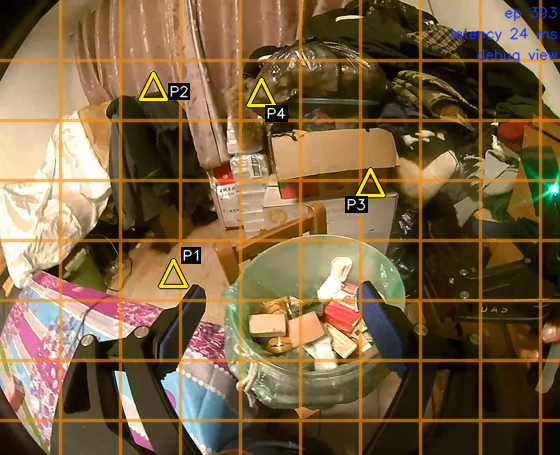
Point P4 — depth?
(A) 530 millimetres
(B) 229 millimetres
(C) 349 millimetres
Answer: (A) 530 millimetres
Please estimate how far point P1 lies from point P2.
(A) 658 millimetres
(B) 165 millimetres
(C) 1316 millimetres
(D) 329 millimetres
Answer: (C) 1316 millimetres
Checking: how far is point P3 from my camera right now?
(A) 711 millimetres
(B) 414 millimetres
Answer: (A) 711 millimetres
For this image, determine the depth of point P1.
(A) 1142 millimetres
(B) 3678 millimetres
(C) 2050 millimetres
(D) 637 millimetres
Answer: (A) 1142 millimetres
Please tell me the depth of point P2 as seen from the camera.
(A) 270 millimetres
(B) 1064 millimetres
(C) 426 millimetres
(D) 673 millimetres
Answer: (B) 1064 millimetres
